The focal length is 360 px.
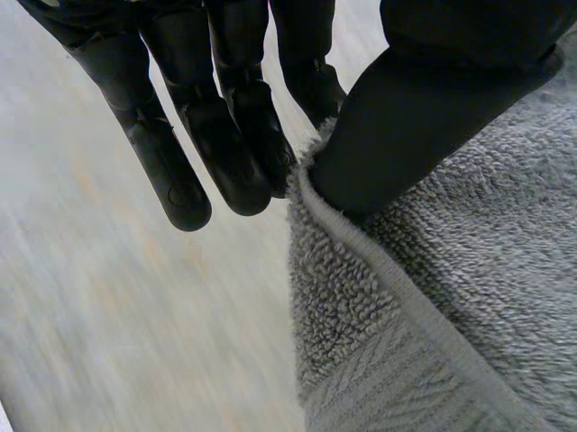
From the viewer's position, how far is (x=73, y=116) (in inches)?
22.29

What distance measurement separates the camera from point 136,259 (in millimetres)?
542

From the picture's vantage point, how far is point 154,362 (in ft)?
1.719

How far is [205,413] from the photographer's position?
52.3 cm

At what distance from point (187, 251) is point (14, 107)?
0.361 m

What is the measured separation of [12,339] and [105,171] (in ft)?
0.911

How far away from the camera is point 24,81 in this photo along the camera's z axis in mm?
568

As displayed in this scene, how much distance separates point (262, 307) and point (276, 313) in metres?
0.024

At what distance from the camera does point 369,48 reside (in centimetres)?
63.1

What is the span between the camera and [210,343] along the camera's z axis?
537 millimetres

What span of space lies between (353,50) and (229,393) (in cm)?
61.0

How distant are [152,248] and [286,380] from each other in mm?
290

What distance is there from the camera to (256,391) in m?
0.536

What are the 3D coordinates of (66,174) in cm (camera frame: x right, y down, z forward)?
(-35.0, -7.1, 55.1)

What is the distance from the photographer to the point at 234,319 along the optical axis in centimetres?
54.7

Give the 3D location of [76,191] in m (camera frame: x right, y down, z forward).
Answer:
(-0.332, -0.043, 0.547)

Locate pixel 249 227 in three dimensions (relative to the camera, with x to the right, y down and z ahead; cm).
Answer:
(-6.4, 1.3, 56.9)

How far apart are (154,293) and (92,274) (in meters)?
0.097
